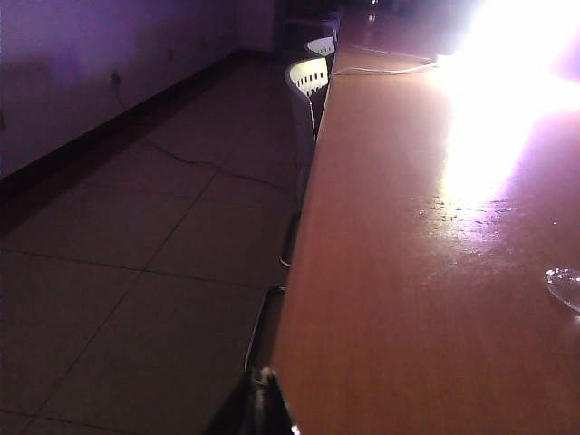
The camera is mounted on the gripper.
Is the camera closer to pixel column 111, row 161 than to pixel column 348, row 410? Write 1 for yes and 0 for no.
0
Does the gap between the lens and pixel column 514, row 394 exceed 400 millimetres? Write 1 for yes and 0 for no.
0
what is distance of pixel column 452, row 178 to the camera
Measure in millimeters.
582 millimetres
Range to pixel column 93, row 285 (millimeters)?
1305 millimetres
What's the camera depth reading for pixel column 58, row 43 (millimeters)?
1878 millimetres
